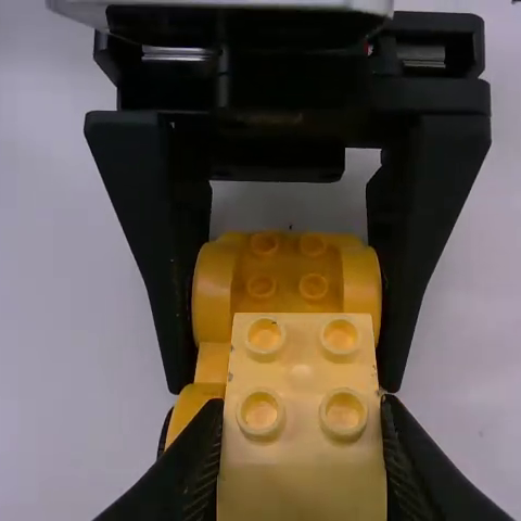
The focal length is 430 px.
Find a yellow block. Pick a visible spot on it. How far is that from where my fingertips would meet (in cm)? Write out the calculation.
Where the fingertips would meet: pixel (300, 421), depth ~ 9.5 cm
Yellow block: pixel (302, 447), depth ~ 8.1 cm
Forward = object depth - fingertip depth = 8.1 - 9.5 = -1.4 cm
Right of the fingertips ~ 0.0 cm
Down from the fingertips ~ 0.0 cm
Total distance = sqrt(forward**2 + right**2 + down**2) = sqrt((-1.4)**2 + 0.0**2 + 0.0**2) = 1.4 cm
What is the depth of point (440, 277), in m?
0.16
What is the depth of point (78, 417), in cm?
13.2
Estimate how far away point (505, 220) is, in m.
0.18
